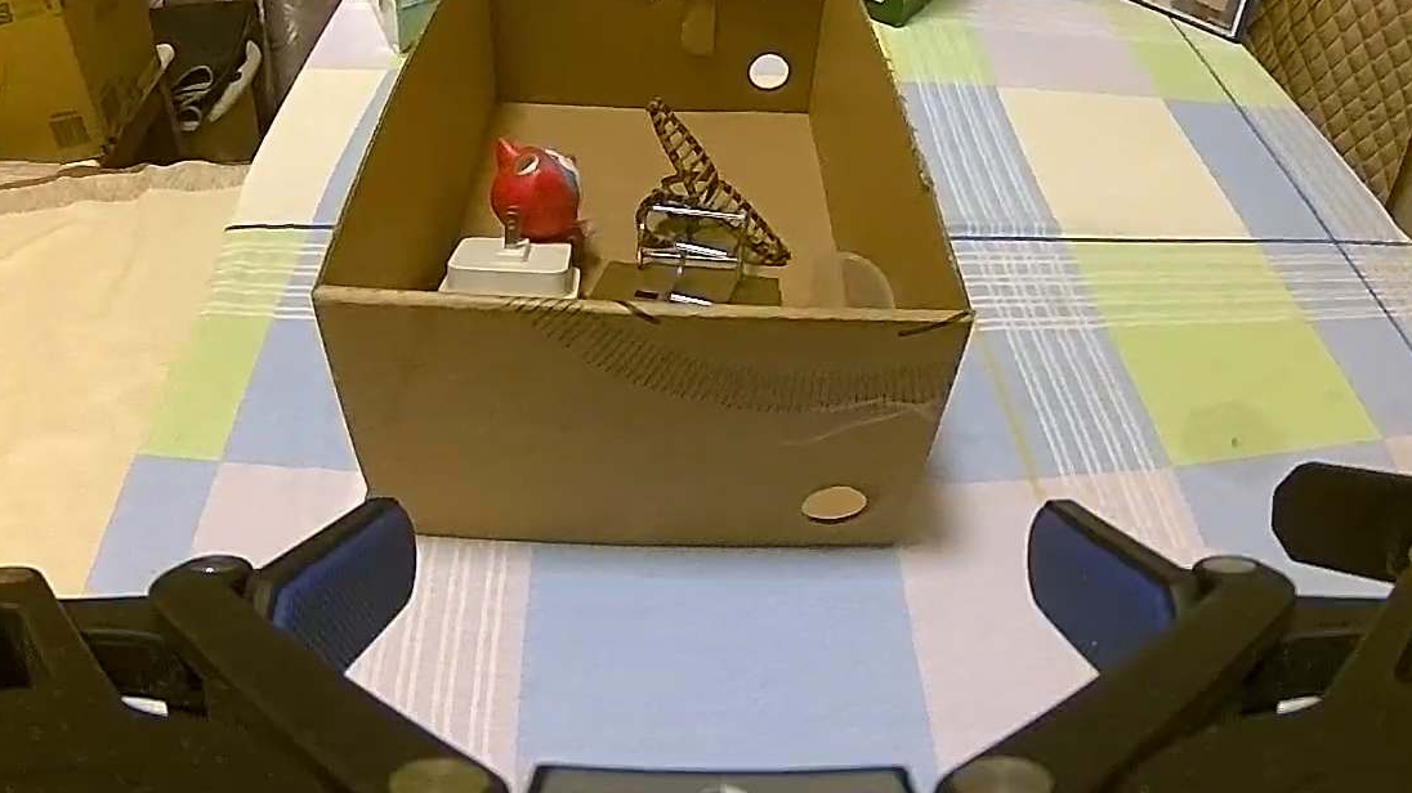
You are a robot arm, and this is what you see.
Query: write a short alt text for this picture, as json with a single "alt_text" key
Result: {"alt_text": "a gripper facing an open box with a few items inside, on a checked cloth"}
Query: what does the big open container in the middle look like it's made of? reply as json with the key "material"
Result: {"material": "cardboard"}
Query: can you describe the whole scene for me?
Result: an open brown box sits on a pastel checked cloth, holding a red rounded object, a white plastic item and a brown and black patterned thing near some shiny metal. black gripper jaws with blue pads reach in from the bottom corners, and there's some clutter in the background at the top left.
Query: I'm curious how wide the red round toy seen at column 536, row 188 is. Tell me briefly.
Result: Measured across, the red round toy seen at column 536, row 188 comes to 4.6 cm.
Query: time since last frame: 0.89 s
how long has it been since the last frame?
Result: 0.89 s
